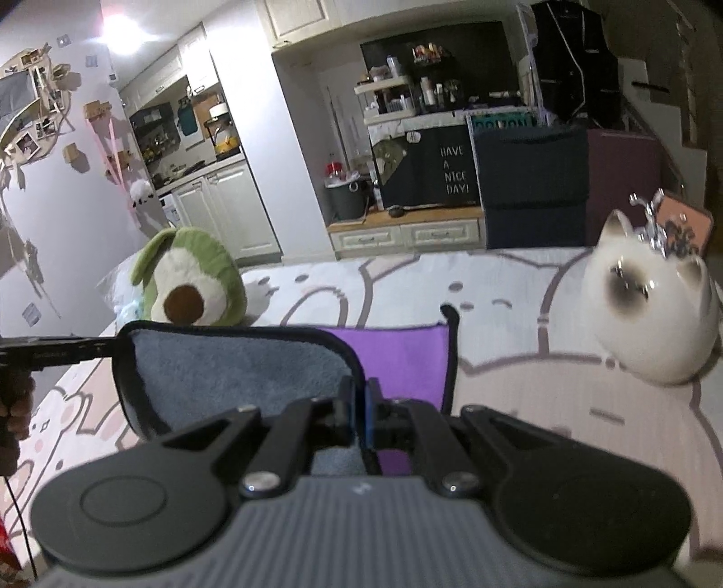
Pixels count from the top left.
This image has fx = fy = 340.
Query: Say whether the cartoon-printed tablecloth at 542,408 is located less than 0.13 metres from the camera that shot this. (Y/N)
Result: N
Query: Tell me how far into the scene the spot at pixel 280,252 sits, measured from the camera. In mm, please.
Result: 2495 millimetres
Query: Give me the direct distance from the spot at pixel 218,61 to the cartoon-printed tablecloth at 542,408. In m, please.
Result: 2.443 metres
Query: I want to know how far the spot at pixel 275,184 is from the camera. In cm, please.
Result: 211.9 centimetres
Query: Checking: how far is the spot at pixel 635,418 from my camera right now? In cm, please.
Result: 20.3 centimetres
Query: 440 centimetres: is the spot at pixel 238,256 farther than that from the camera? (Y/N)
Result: N
